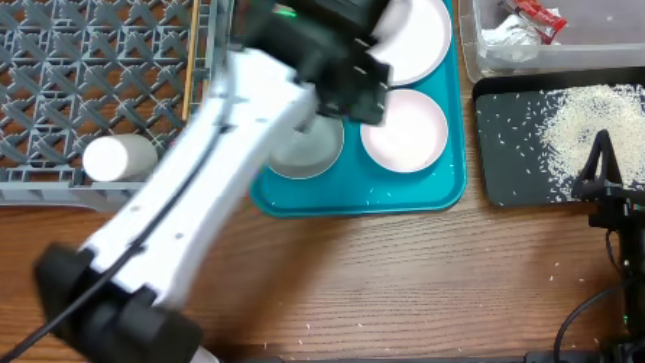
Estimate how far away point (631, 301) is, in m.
0.66
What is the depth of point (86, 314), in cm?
45.2
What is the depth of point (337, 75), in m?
0.49
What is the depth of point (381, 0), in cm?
55.3
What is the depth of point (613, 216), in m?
0.68
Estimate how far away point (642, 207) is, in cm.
67.4
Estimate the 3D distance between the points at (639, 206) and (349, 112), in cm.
31.3
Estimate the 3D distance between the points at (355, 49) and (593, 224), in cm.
37.8
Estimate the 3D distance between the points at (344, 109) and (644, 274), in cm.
34.9
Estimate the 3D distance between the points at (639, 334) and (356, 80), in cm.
41.2
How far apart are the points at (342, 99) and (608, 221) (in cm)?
31.6
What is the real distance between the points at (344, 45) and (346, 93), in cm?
17.3
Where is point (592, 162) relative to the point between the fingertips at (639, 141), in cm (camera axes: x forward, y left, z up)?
-1.4, 5.9, -2.3
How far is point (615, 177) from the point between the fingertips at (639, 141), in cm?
8.7
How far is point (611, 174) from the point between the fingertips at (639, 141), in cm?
8.8
